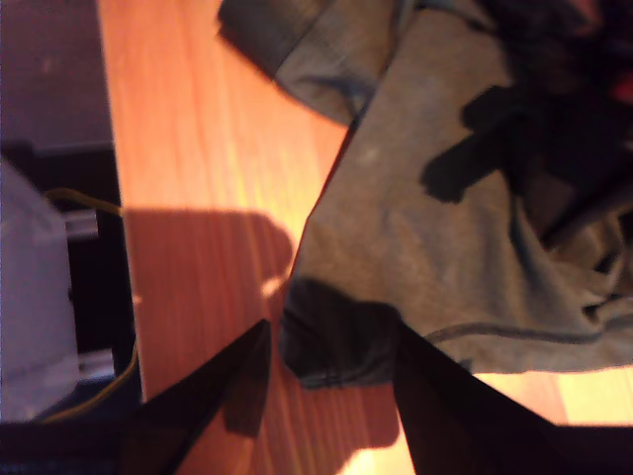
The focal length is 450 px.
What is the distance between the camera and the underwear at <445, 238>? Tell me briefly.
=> 20.2 cm or so.
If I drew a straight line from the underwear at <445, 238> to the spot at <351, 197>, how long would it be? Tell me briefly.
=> Best guess: 4.6 cm.
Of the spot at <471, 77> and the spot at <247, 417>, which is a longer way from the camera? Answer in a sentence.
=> The farther one is the spot at <471, 77>.
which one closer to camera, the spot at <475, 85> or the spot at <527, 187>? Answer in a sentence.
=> The spot at <527, 187> is closer.
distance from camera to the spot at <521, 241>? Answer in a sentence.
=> Its depth is about 19.2 cm.
